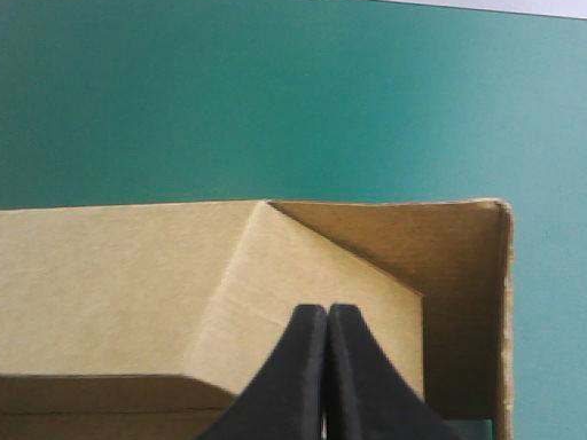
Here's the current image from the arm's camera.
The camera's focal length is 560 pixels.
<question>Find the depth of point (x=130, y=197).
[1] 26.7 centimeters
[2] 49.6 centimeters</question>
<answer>2</answer>
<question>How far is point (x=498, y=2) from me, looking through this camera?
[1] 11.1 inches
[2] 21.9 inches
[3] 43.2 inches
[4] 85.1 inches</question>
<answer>2</answer>
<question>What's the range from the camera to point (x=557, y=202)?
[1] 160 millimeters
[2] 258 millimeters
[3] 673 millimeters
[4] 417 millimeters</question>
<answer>4</answer>
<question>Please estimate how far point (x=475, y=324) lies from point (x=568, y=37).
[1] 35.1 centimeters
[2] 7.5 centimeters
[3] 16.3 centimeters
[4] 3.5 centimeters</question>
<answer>1</answer>
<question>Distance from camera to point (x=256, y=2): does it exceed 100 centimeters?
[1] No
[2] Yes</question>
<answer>1</answer>
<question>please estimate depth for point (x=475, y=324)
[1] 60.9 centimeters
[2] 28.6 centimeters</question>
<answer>2</answer>
